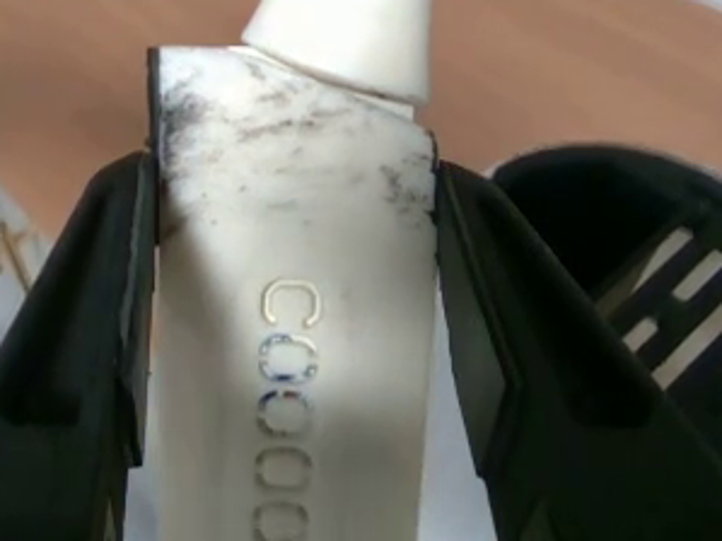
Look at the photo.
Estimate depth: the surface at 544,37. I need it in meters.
Approx. 0.736 m

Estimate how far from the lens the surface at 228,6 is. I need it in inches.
Approx. 29.9 in

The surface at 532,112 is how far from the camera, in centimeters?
Approx. 68.0 cm

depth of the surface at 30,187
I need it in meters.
Approx. 0.597 m

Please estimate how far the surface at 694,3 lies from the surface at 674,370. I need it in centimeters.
Approx. 57.0 cm

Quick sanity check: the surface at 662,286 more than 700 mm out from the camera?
No

